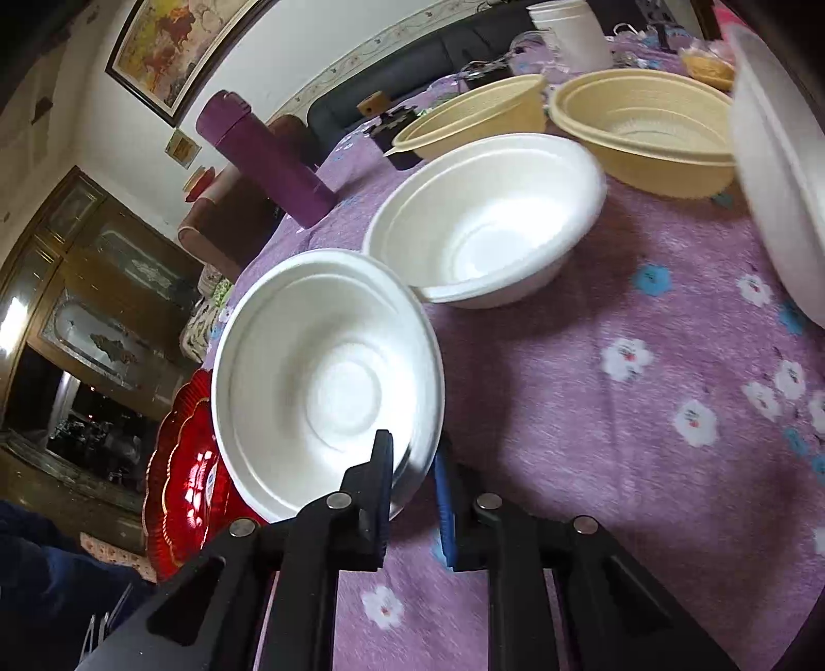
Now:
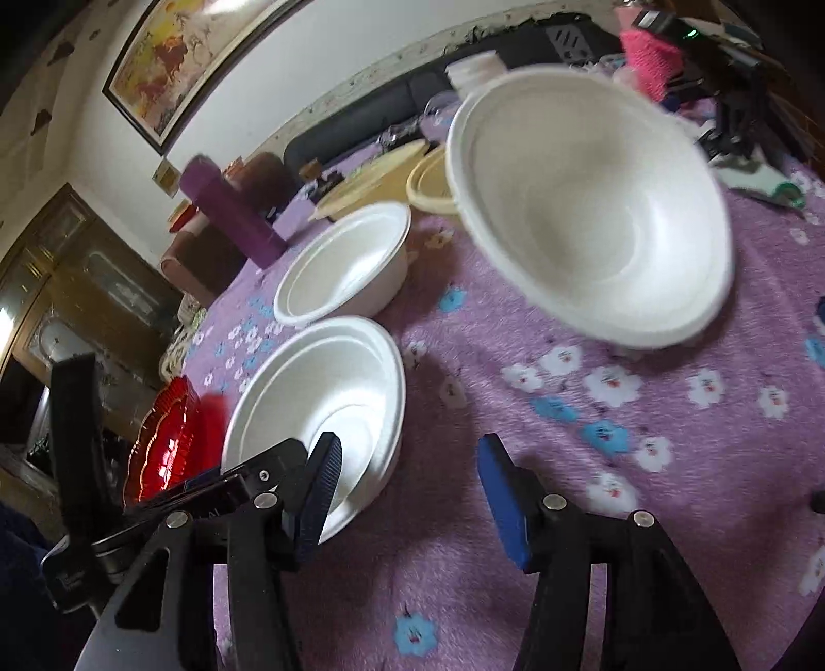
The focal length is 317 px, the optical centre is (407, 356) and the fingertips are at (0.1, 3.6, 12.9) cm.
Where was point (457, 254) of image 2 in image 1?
[630, 215]
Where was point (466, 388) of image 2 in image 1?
[717, 419]
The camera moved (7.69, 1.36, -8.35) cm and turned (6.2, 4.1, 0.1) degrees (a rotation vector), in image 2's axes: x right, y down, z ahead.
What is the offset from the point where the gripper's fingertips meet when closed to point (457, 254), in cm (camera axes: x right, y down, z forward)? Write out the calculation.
Same point in image 1: (630, 215)
Lens distortion: too large to triangulate
Estimated depth ≈ 22.9 cm
Right of the camera ≈ 3.7 cm
Down from the camera ≈ -7.7 cm
From the fingertips = (right, down, depth) − fingertips = (3.7, -7.7, 22.9) − (0.1, 3.6, 12.9) = (3.6, -11.3, 10.0) cm
If I closed now, would that point be between the fingertips? no
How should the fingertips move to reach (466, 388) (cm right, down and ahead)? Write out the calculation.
Same point in image 1: (717, 419)
Lens distortion: too large to triangulate
Estimated depth ≈ 16.4 cm
Right of the camera = (x − centre x) × depth / focal length = (466 − 407) × 16.4 / 317 = 3.1 cm
Down from the camera = (y − centre y) × depth / focal length = (388 − 356) × 16.4 / 317 = 1.7 cm
From the fingertips = (right, down, depth) − fingertips = (3.1, 1.7, 16.4) − (0.1, 3.6, 12.9) = (3.0, -1.9, 3.5) cm
If I closed now, would that point be between the fingertips? no
